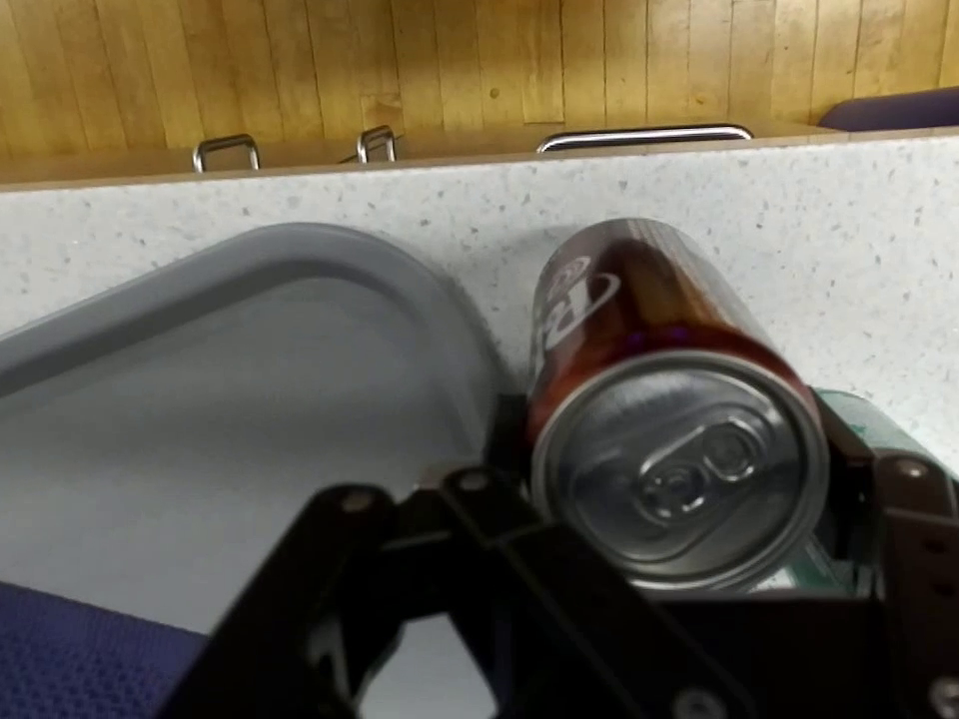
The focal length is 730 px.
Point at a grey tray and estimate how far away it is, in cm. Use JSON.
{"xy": [105, 455], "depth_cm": 26.8}
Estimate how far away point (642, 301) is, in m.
0.150
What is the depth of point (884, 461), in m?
0.122
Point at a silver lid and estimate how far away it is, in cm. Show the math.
Position in the image: (682, 445)
Edges: (584, 383), (796, 551)
Apparent size = √((796 − 584)² + (551 − 383)²) = 270 px
Actual size ≈ 5.3 cm
Depth = focal length × actual size ÷ apparent size = 730 × 5.3 ÷ 270 = 14.3 cm
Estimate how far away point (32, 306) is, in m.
0.251
